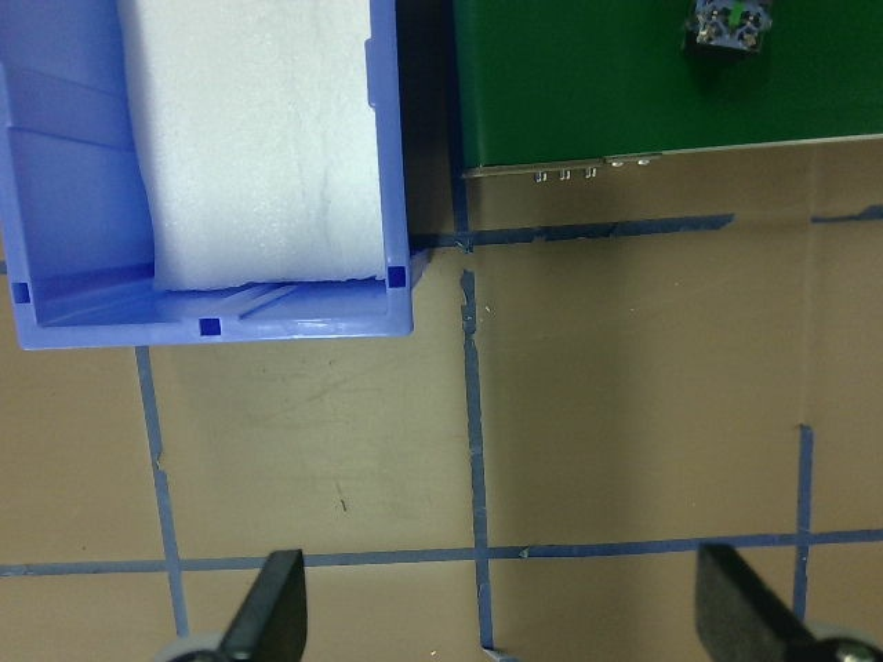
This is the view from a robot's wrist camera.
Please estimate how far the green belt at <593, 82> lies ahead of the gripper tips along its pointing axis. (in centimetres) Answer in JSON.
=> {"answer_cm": 21.5}
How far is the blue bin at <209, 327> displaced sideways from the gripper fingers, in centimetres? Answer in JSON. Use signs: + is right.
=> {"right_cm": -13.2}
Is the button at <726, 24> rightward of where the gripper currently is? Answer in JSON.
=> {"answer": true}
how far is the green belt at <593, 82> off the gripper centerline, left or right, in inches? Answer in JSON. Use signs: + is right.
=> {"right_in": 2.7}
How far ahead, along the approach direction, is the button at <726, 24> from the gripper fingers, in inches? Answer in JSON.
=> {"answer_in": 8.3}
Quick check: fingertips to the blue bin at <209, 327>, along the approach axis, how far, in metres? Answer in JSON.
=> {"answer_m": 0.164}
